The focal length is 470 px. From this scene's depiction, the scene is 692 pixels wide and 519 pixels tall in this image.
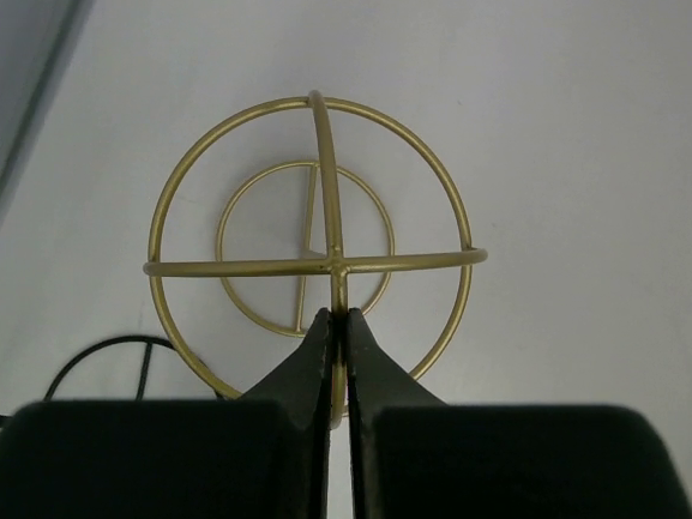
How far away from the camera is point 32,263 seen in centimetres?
37.2

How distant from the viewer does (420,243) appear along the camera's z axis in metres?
0.403

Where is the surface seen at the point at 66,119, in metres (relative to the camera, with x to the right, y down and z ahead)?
(-0.228, -0.114, 0.379)

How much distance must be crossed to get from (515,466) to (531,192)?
1.370 ft

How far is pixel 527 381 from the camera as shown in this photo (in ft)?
1.333

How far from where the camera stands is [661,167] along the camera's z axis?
0.425m

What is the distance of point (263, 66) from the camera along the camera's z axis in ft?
1.296

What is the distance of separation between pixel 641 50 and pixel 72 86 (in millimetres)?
500

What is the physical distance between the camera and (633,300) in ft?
1.372

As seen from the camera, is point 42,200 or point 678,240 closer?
point 42,200

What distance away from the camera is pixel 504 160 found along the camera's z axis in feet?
1.350

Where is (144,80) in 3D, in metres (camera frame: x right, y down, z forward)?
(-0.167, -0.148, 0.385)

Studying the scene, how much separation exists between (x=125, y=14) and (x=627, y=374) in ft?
1.749

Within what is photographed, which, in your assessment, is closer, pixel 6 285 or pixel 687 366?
pixel 6 285

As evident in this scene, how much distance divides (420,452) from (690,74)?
1.773ft

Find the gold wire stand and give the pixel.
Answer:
[314,258]

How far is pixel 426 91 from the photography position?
16.03 inches

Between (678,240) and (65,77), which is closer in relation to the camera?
(65,77)
